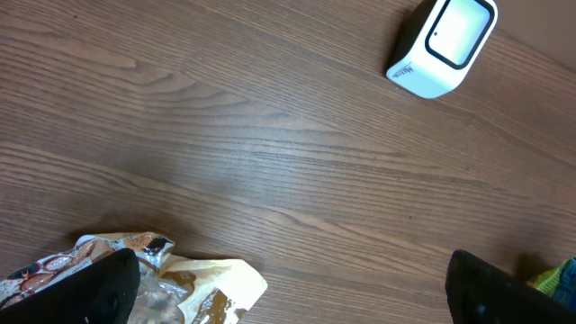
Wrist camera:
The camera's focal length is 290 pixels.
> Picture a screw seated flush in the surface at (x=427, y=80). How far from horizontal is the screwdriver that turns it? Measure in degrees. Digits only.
6
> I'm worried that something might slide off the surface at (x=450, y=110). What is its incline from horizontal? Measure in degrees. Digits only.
0
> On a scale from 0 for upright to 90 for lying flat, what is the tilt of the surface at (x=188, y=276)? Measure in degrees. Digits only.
26
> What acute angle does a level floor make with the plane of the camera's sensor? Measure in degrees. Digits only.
16
